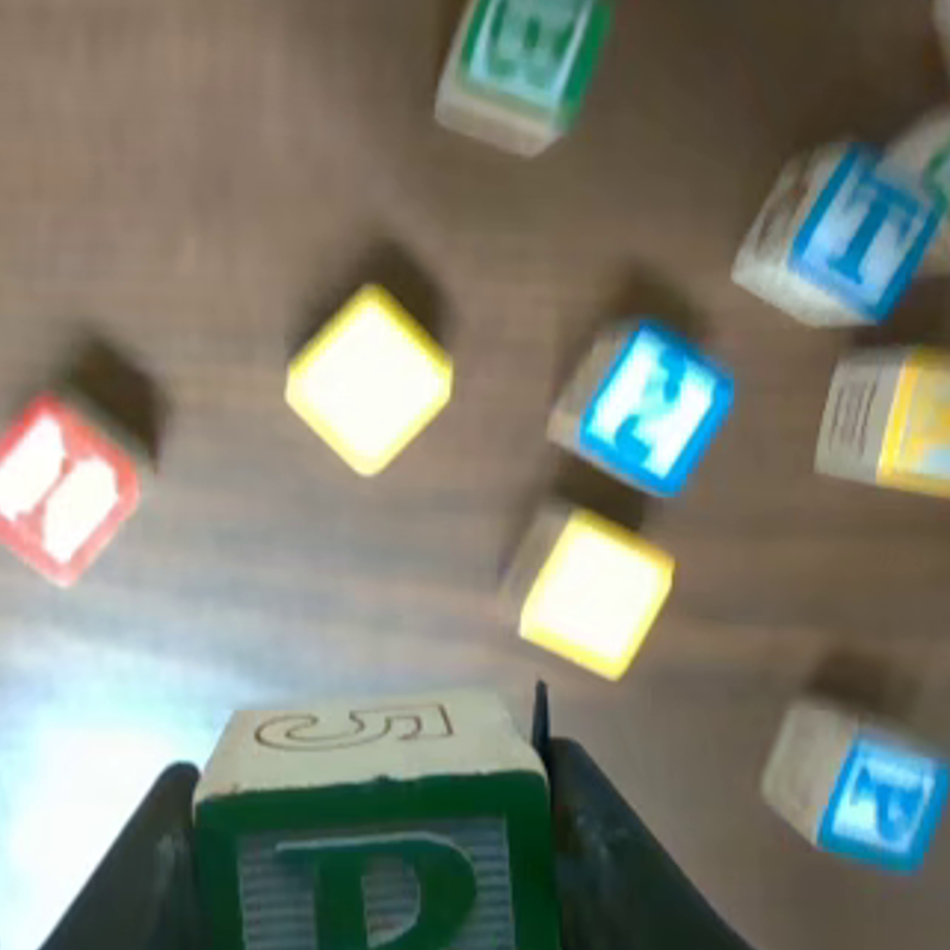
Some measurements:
Which is the far one, the blue-topped cube at (640, 409) or the green block at (371, 800)? blue-topped cube
Do you know how wide the yellow-faced cube at (371, 371) is (millimeters)? 35
In the actual world, the green block at (371, 800) is how far from the yellow block at (602, 587) (millimeters)? 175
Ignore everything else; how wide is the yellow block at (602, 587) (millimeters)? 31
Along the viewing direction, how far away is the yellow block at (602, 587) (millimeters)? 237
In the real world, how wide is the blue-topped cube at (640, 409) (millimeters)? 35
